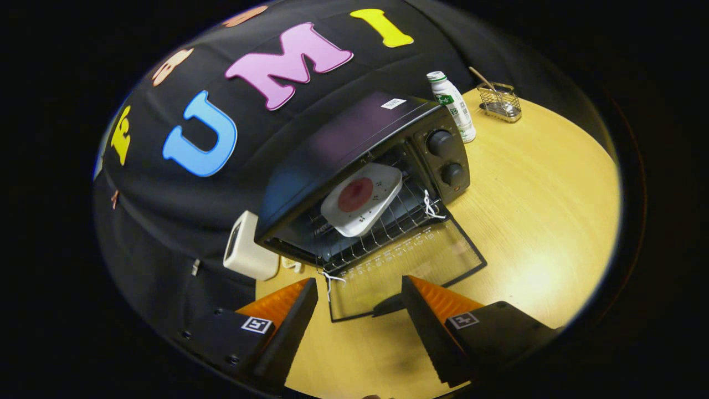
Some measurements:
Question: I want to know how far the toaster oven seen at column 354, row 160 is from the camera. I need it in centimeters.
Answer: Somewhere near 19 cm.

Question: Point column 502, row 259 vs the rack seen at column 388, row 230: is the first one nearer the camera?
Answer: yes

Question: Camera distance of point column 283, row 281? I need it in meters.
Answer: That's 0.44 m.

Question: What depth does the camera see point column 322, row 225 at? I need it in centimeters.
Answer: Looks like 40 cm.

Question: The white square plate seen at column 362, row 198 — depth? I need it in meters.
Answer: It's roughly 0.33 m from the lens.

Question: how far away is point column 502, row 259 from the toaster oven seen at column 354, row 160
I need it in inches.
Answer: I get 10 in.

